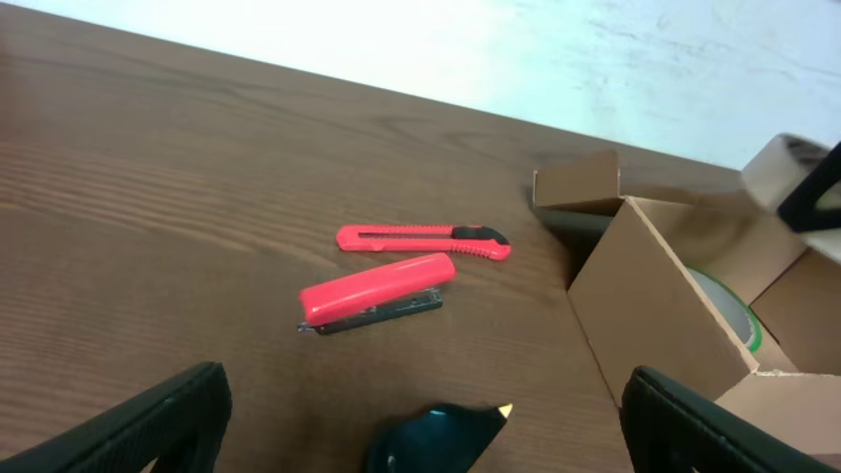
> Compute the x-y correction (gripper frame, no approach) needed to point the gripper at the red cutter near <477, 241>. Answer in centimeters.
Move the gripper 4.5 centimeters right and 9.0 centimeters down.
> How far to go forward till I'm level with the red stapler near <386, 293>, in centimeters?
It's 15.7 centimeters.
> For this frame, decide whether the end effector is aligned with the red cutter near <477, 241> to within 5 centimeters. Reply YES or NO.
NO
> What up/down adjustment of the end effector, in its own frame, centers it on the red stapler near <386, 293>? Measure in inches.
It's 3.1 inches down.
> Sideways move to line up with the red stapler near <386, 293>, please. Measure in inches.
I'd say 0.9 inches left.
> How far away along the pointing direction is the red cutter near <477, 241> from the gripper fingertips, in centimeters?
Roughly 25.3 centimeters ahead of the tips.
